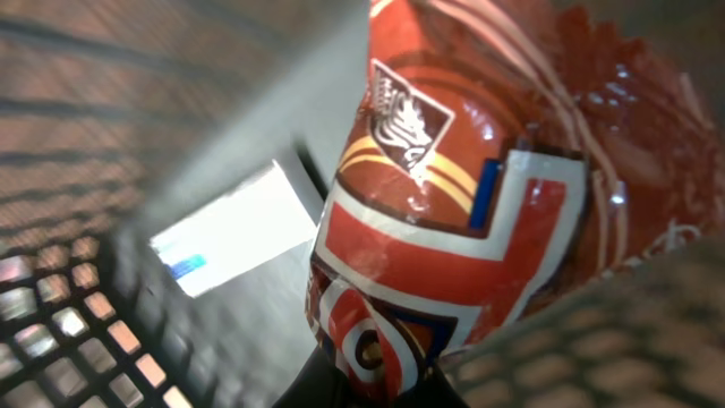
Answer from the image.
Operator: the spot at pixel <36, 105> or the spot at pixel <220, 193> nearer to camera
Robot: spot at pixel <36, 105>
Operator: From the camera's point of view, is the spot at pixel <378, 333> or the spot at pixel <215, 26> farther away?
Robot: spot at pixel <215, 26>
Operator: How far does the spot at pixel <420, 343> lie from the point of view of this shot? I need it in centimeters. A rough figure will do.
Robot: 6
